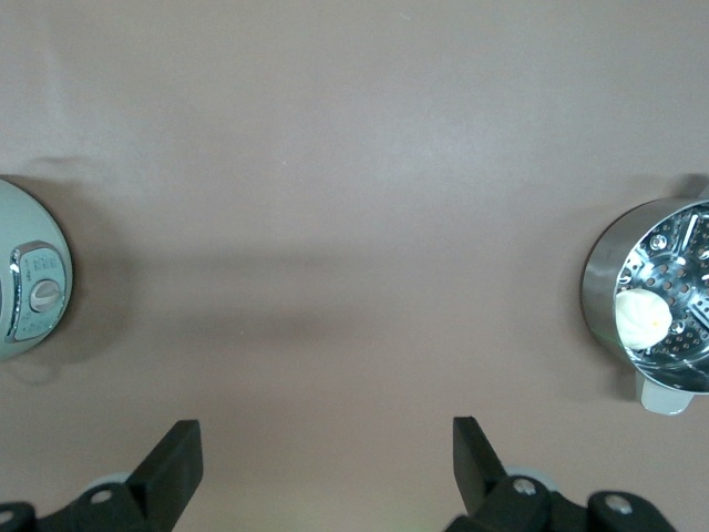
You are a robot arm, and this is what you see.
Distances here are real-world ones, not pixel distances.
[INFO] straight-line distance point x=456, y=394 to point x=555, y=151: 0.35m
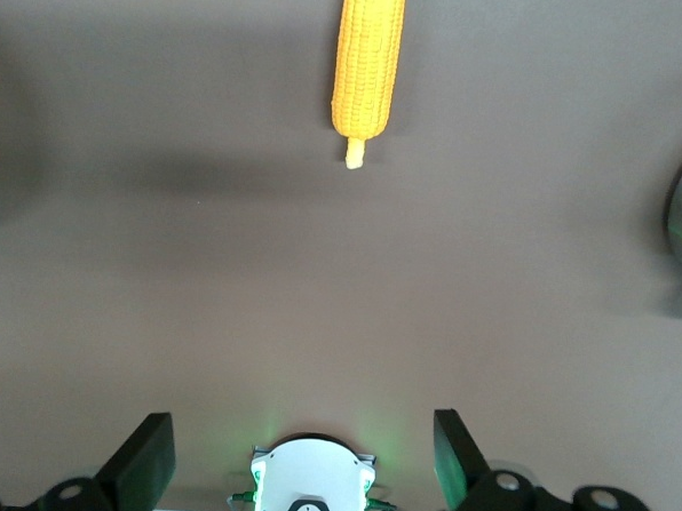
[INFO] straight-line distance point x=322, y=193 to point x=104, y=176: 0.22m
